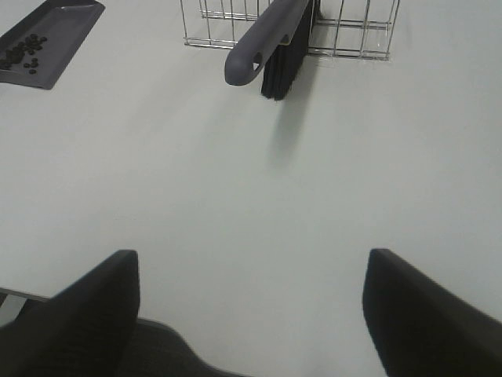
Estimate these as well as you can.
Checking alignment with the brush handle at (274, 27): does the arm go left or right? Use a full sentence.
Relative to the gripper, the brush handle at (274, 27) is on the right.
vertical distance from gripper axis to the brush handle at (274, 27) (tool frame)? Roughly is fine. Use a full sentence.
In the eye-in-hand camera, the up/down gap between the gripper's aim and the brush handle at (274, 27) is 7 cm up.
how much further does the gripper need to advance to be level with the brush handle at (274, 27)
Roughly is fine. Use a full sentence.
Measured along the approach axis, the fingertips are short of the brush handle at (274, 27) by 30 cm.
